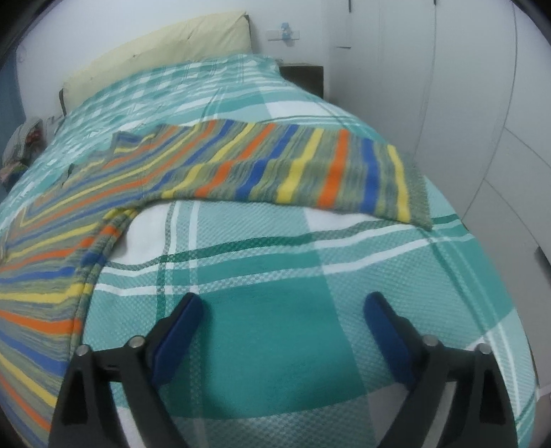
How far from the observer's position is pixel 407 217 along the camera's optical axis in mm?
134

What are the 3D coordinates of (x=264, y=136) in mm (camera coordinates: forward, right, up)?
(214, -11, 90)

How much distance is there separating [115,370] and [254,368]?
0.062 meters

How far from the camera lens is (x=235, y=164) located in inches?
6.94

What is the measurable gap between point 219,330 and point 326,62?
6.396ft

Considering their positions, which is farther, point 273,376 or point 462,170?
point 462,170

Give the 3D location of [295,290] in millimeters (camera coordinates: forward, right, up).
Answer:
(110, 10, -34)

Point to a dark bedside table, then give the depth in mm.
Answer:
[301,78], 1204 mm

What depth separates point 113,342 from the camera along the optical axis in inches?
3.40

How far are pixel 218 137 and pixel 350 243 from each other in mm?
190

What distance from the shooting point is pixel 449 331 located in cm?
7.9

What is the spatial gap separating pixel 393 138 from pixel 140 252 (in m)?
1.184

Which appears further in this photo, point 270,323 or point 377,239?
point 377,239

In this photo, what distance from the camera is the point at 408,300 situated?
101 millimetres

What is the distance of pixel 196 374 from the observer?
0.085 m

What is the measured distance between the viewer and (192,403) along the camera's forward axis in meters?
0.074

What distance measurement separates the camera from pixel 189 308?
94 millimetres

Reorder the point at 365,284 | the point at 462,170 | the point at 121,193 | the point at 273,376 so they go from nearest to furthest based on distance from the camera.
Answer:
the point at 273,376 < the point at 365,284 < the point at 121,193 < the point at 462,170
